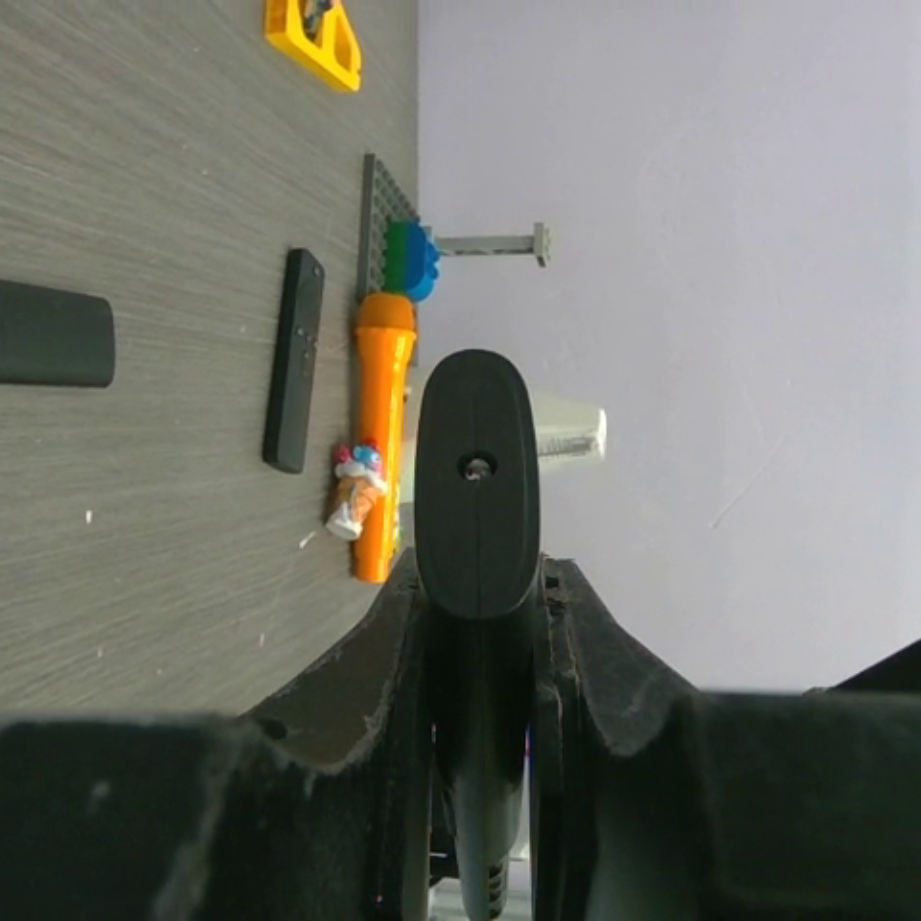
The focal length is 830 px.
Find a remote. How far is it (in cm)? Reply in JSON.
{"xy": [304, 273], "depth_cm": 56.1}
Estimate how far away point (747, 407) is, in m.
0.854
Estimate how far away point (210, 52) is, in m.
0.459
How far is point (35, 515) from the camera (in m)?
0.332
